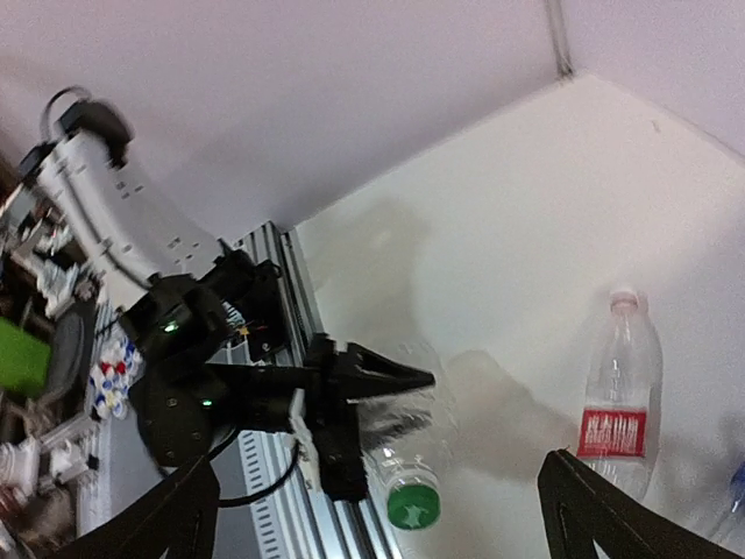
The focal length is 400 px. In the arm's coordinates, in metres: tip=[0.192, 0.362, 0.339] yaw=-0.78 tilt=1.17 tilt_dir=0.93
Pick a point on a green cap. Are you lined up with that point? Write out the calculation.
Green cap: at (412, 503)
Where the gripper would land if lowered vertically: (489, 534)
Gap right in the image ≈ -0.022 m
Gap up in the image ≈ 0.012 m
Image right, in the arm's axes = (cos(yaw), sin(yaw)) = (cos(-0.78), sin(-0.78)) = (0.711, -0.703)
Image up, in the arm's axes = (-sin(yaw), cos(yaw)) = (0.703, 0.711)
Move = gap right × image right + gap up × image up = -0.022 × (0.711, -0.703) + 0.012 × (0.703, 0.711) = (-0.007, 0.024) m
Goal = tip + move = (0.192, 0.362) + (-0.007, 0.024) = (0.185, 0.386) m
Distance to move = √((-0.007)² + 0.024²) = 0.025 m
Lined up (within 0.02 m)? 0.025 ≥ 0.02, so no
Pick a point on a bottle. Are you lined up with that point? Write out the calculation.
Bottle: at (619, 431)
Where the gripper would land if lowered vertically: (489, 534)
Gap right in the image ≈ 0.134 m
Gap up in the image ≈ 0.061 m
Image right, in the arm's axes = (cos(yaw), sin(yaw)) = (cos(-0.78), sin(-0.78)) = (0.711, -0.703)
Image up, in the arm's axes = (-sin(yaw), cos(yaw)) = (0.703, 0.711)
Move = gap right × image right + gap up × image up = 0.134 × (0.711, -0.703) + 0.061 × (0.703, 0.711) = (0.138, -0.051) m
Goal = tip + move = (0.192, 0.362) + (0.138, -0.051) = (0.330, 0.311) m
Distance to move = √(0.138² + (-0.051)²) = 0.147 m
Lined up (within 0.02 m)? 0.147 ≥ 0.02, so no
